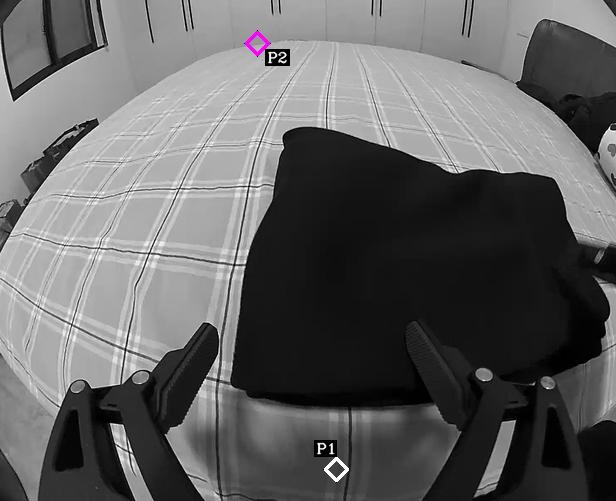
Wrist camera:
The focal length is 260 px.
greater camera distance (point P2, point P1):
Point P2.
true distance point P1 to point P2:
2495mm.
